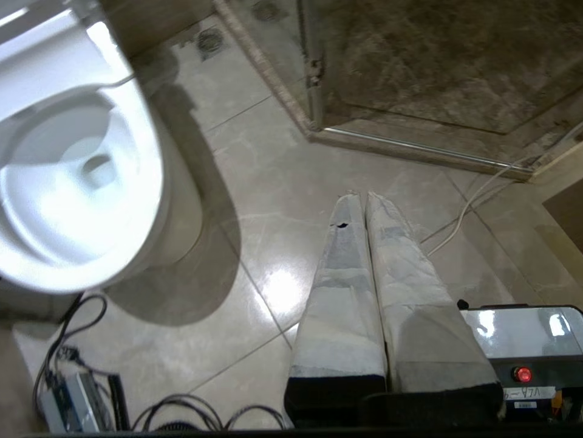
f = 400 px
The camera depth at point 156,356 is one hundred centimetres.
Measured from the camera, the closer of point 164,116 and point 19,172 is point 19,172.
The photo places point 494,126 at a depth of one hundred five centimetres.
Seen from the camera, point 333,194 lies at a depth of one hundred six centimetres.
